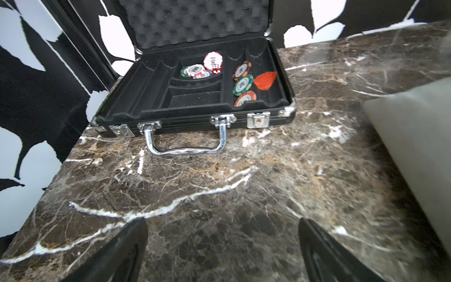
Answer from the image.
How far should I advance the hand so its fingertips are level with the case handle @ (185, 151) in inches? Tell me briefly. Around 4.6 inches forward.
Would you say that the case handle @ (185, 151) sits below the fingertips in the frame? No.
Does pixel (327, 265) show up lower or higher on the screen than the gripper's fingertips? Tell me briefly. In the shot, pixel (327, 265) appears lower than the gripper's fingertips.
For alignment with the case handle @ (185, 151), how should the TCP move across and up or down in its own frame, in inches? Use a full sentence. It's 1.9 inches to the left and 0.9 inches down in the gripper's frame.
